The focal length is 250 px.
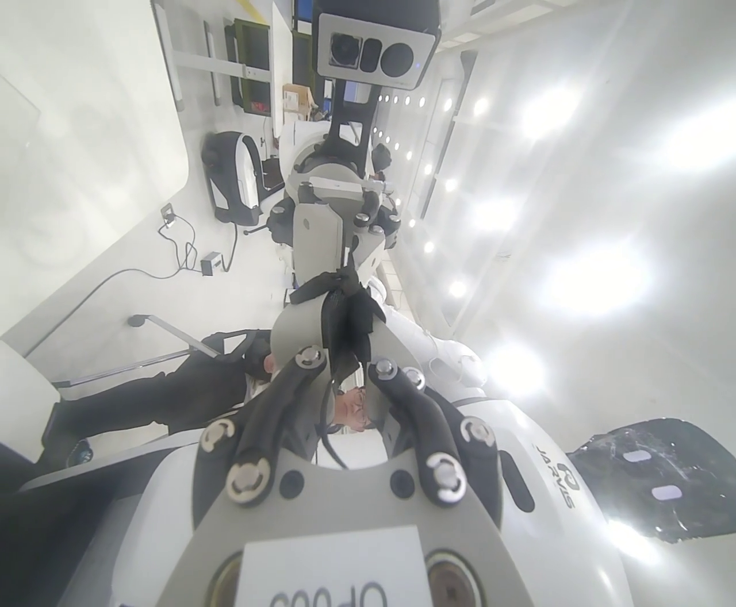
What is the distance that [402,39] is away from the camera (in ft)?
0.433

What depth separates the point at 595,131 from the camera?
330.9 cm

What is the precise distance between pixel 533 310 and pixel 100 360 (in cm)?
479.9

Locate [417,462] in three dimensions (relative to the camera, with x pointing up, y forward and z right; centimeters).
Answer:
(-4.0, 6.4, 1.6)

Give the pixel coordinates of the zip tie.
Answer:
[347,307]

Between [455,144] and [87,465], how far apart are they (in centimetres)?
639.5

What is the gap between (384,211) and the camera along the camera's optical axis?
0.562 feet

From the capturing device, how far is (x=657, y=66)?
112.66 inches

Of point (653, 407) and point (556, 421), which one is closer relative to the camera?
point (653, 407)

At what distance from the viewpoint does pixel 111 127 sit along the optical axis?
296 millimetres

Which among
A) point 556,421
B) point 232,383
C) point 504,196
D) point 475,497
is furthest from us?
point 504,196

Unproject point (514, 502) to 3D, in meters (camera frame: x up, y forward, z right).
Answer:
(-0.256, 0.326, 0.205)

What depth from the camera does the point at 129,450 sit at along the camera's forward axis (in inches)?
16.23

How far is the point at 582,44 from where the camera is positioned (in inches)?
132.39

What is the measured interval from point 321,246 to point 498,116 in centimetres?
580.7

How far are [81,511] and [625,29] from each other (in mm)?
5821

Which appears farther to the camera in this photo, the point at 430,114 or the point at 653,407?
the point at 430,114

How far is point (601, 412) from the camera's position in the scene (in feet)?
10.538
